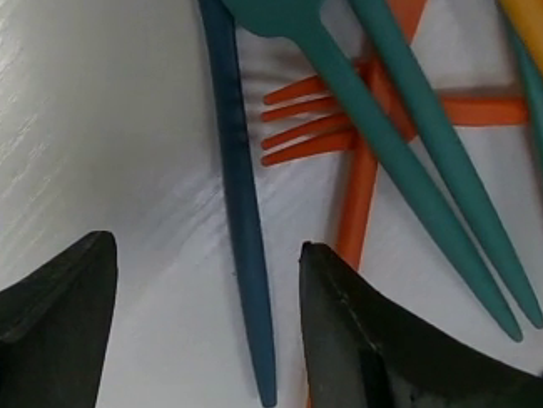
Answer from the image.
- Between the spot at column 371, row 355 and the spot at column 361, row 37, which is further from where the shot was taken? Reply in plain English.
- Between the spot at column 361, row 37 and the spot at column 371, row 355, the one lying at greater depth is the spot at column 361, row 37.
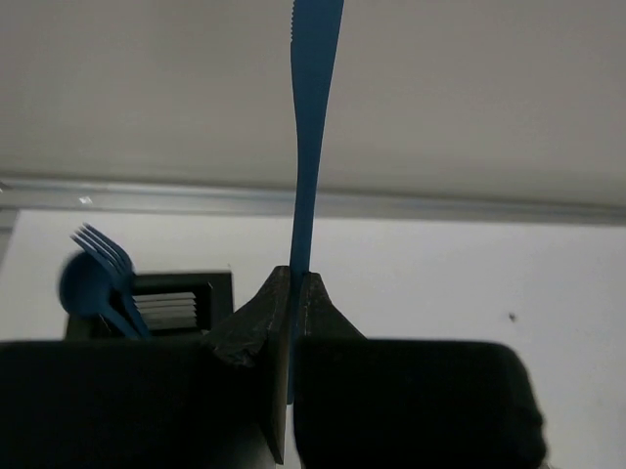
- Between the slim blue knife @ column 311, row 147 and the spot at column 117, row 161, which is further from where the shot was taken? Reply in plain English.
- Between the spot at column 117, row 161 and the slim blue knife @ column 311, row 147, the one lying at greater depth is the spot at column 117, row 161.
